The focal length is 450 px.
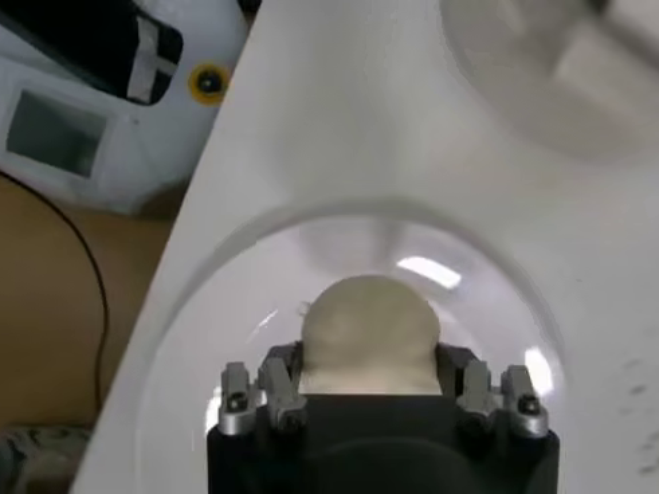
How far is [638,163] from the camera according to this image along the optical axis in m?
0.376

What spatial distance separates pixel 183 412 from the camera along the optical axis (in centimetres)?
32.6

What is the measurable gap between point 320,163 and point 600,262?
9.86 inches

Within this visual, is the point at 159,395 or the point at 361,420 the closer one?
the point at 361,420

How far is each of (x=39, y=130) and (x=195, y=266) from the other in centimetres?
73.2

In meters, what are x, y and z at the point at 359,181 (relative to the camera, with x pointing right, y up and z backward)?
(0.024, 0.053, -0.363)

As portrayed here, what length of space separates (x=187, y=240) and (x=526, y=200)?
0.916 ft

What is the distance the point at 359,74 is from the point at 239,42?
61.8cm

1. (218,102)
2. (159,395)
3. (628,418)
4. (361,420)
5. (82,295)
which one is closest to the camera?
(361,420)

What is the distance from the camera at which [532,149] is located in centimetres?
37.3

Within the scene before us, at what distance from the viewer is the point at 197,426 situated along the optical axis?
32.8 centimetres

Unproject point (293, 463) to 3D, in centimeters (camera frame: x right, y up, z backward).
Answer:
(-1.1, -6.4, -13.1)

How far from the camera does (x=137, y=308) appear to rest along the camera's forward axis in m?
1.085

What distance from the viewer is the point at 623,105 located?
378 millimetres

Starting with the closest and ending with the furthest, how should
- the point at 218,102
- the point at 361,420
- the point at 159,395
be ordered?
the point at 361,420, the point at 159,395, the point at 218,102

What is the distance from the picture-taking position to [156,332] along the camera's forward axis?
0.340 m

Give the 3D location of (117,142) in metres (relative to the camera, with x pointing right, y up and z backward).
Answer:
(-0.405, 0.199, -0.867)

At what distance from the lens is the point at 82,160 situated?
87.3 centimetres

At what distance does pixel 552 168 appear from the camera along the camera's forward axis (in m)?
0.372

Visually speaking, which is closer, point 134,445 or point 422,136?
point 134,445

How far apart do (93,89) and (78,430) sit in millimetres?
761

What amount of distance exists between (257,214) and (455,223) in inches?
6.36

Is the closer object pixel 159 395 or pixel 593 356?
pixel 159 395
